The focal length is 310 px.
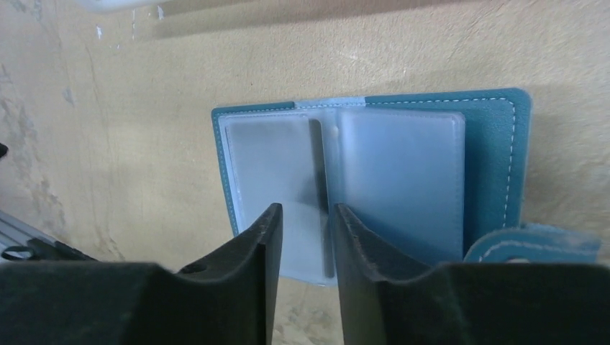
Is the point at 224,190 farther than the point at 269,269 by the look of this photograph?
Yes

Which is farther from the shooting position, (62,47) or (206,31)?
(62,47)

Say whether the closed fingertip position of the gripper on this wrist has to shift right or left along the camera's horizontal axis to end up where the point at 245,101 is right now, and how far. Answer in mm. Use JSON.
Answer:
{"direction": "left", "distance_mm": 34}

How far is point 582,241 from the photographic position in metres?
0.11

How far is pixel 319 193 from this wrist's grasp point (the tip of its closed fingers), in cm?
1.1

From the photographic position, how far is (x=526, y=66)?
0.10 meters

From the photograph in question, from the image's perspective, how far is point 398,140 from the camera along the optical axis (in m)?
0.13

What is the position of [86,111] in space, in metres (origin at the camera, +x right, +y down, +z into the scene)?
(-0.190, -0.057, 0.262)

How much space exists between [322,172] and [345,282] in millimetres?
61

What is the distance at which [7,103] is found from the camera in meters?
0.34

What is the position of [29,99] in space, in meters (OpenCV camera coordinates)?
(-0.283, -0.079, 0.311)

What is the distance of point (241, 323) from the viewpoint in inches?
2.55

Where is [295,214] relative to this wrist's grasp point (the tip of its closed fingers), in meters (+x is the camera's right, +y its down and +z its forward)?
(-0.007, 0.005, 0.018)

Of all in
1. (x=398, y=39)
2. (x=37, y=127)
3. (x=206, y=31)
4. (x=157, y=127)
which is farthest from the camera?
(x=37, y=127)

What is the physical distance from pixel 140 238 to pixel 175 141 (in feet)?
0.39

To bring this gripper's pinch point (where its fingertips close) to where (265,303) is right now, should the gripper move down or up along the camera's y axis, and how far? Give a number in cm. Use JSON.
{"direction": "down", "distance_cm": 2.4}

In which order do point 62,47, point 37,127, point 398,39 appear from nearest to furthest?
1. point 398,39
2. point 62,47
3. point 37,127

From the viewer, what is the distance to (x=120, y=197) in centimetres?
27.6

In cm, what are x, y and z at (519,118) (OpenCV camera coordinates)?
(7.4, -2.1, 11.0)

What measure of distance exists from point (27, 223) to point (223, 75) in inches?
17.83

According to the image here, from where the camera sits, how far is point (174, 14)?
0.589ft

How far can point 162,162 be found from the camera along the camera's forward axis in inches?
8.98

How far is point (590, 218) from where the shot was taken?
10.9 centimetres

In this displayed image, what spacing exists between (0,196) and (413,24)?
612 millimetres

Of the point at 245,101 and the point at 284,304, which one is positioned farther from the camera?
the point at 284,304

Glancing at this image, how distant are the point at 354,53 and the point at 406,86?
27mm

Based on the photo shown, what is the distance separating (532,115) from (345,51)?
7.6 centimetres
